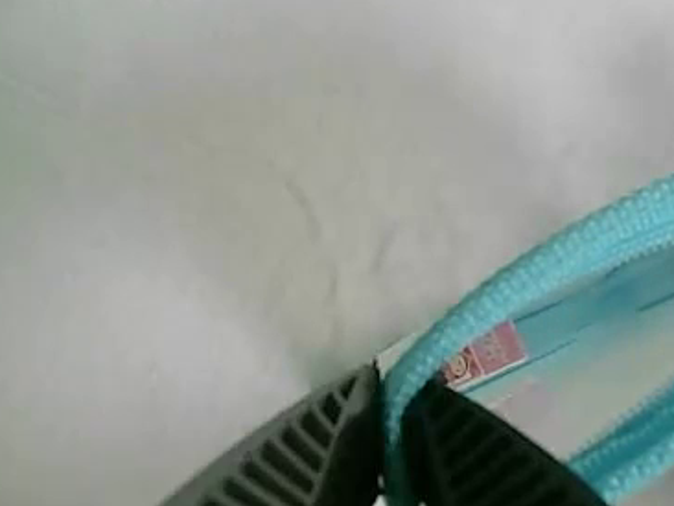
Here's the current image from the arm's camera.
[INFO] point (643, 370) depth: 0.311 meters.
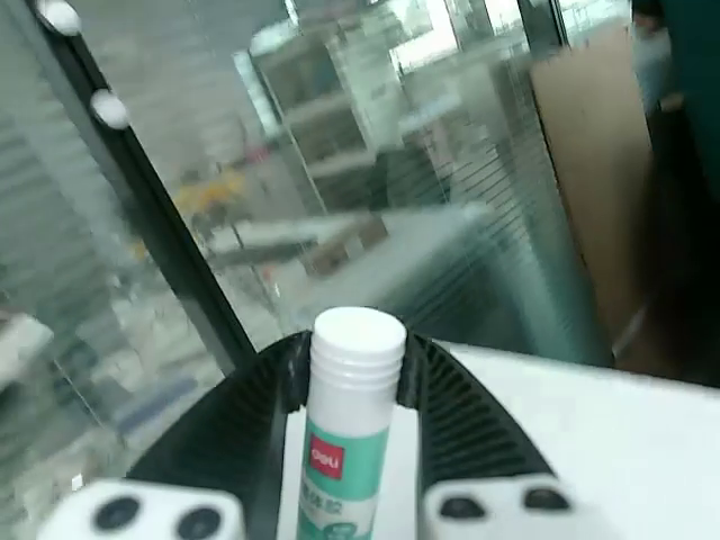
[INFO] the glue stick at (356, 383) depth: 0.121 meters.
